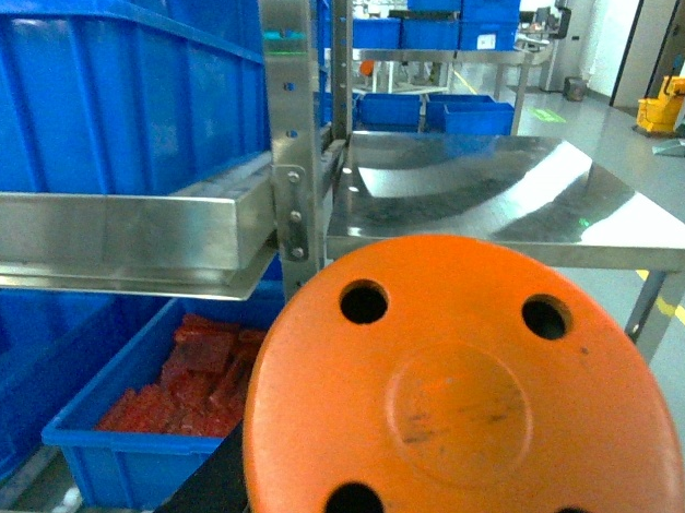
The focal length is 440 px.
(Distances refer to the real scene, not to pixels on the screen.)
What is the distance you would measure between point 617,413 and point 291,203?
0.478 m

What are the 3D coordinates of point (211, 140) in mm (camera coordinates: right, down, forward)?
(-167, -148, 564)

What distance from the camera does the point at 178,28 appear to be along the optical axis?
435 mm

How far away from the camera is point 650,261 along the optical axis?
60.1cm

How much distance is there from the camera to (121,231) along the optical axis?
0.406m

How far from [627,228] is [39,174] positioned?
74.2 centimetres

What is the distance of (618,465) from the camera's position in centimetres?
6.4

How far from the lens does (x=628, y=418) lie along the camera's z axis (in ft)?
0.219

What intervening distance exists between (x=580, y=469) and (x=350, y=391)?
3.7 cm

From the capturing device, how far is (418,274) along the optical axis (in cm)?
8.5

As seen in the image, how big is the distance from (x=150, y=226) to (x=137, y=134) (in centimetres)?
8.5

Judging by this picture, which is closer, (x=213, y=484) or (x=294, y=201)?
(x=213, y=484)

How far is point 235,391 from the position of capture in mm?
881

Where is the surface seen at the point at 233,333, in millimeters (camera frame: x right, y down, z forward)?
(-256, 181, 1029)

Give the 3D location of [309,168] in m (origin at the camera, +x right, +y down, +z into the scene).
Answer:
(-0.037, -0.100, 0.505)

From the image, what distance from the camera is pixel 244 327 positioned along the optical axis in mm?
1059

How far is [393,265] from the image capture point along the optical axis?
8.6cm

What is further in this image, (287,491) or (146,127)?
(146,127)

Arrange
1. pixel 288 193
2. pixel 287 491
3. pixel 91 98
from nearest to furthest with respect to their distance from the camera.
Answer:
pixel 287 491, pixel 91 98, pixel 288 193

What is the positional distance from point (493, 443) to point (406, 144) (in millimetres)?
1043

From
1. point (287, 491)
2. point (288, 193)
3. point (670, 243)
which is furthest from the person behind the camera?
point (670, 243)

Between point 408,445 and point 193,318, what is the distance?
1.068 meters

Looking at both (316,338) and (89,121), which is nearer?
(316,338)
